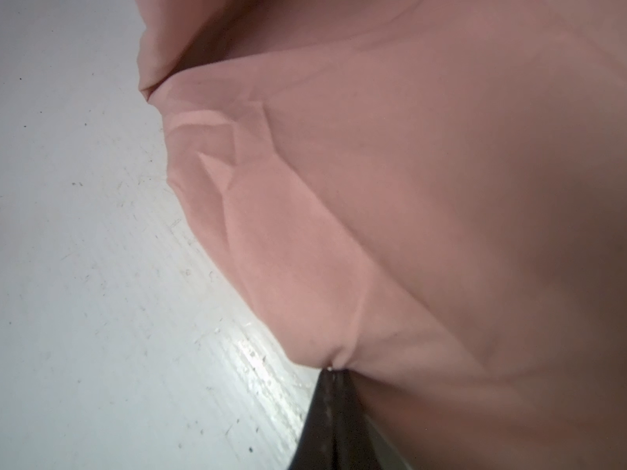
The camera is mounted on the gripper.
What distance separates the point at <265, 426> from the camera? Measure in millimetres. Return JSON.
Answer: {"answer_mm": 104}
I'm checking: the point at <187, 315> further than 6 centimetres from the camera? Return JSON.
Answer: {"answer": true}
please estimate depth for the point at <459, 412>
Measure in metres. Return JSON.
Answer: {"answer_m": 0.083}
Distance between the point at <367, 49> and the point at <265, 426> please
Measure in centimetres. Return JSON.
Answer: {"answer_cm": 15.2}
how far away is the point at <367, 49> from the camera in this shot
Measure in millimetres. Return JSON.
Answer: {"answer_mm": 114}
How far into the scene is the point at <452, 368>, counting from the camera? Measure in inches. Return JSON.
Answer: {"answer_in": 3.3}
